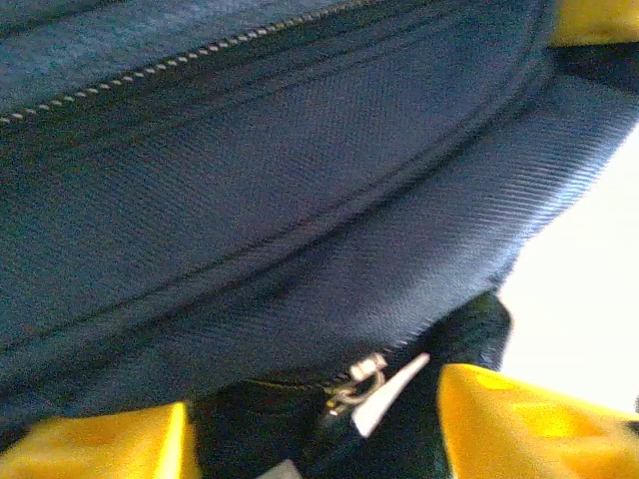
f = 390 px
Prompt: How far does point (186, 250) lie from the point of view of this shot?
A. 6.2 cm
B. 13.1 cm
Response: A

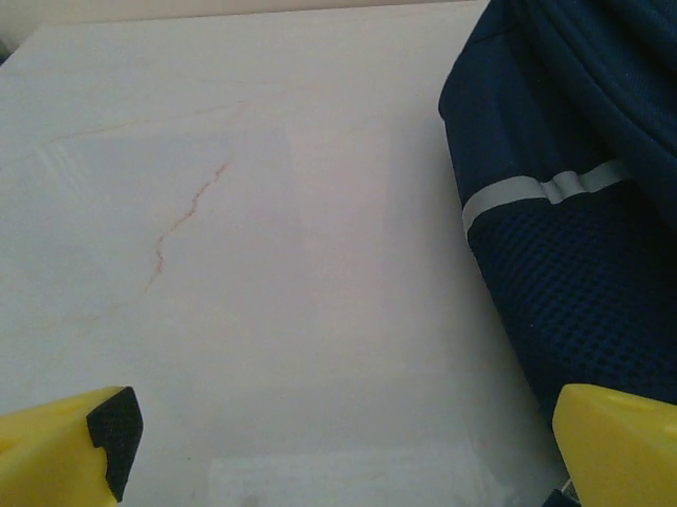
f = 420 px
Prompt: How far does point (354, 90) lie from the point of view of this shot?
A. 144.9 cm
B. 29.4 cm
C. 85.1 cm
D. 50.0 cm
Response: B

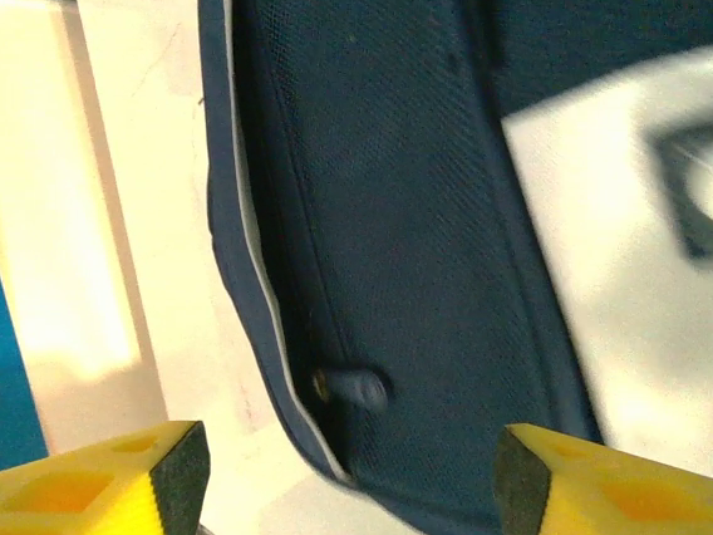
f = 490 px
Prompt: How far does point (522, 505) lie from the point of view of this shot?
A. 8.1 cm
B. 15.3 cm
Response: A

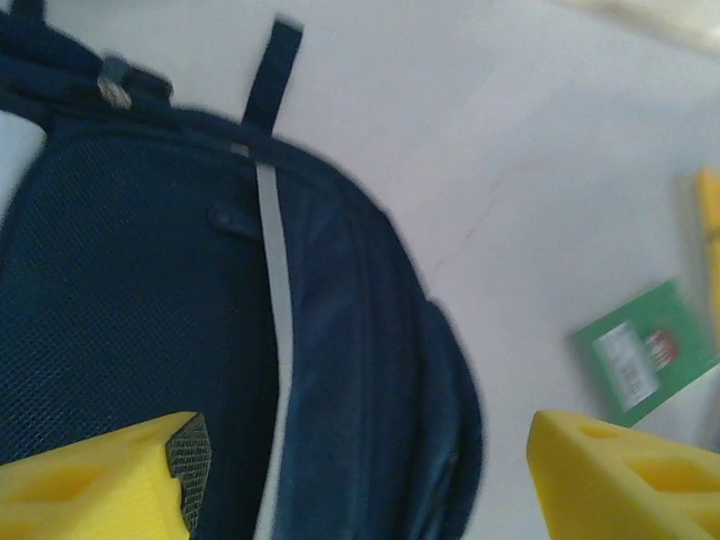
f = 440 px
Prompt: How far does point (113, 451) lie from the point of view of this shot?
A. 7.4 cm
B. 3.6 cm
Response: A

